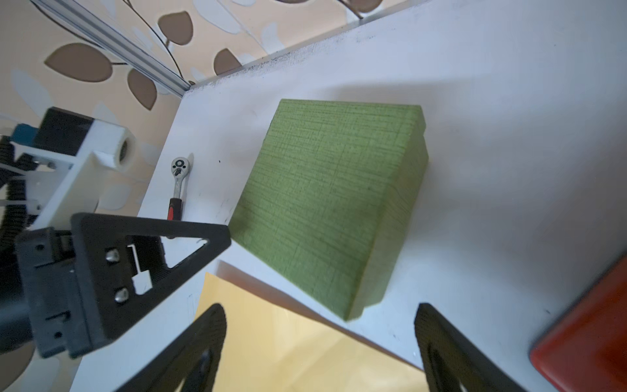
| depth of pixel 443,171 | 0.189 m |
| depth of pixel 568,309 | 0.129 m |
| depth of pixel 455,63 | 0.214 m |
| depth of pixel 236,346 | 0.244 m |
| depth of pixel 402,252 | 0.188 m |
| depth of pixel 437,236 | 0.178 m |
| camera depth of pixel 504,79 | 0.187 m |
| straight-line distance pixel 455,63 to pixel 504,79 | 0.046 m |
